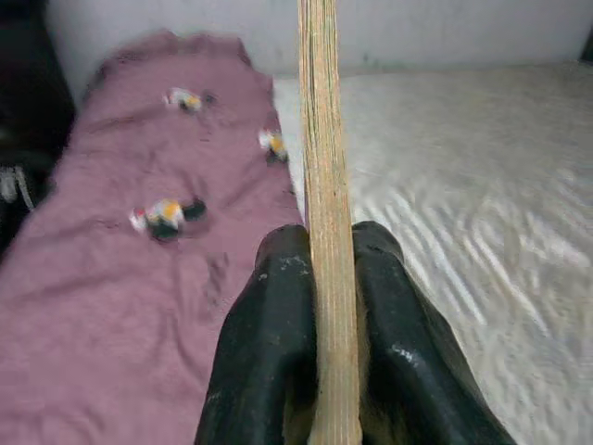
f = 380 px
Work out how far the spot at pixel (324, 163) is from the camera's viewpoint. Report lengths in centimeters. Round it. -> 8cm.
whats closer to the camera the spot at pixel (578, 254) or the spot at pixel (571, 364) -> The spot at pixel (571, 364).
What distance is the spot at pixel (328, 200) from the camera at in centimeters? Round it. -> 8cm.
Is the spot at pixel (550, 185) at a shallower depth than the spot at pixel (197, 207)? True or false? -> False.
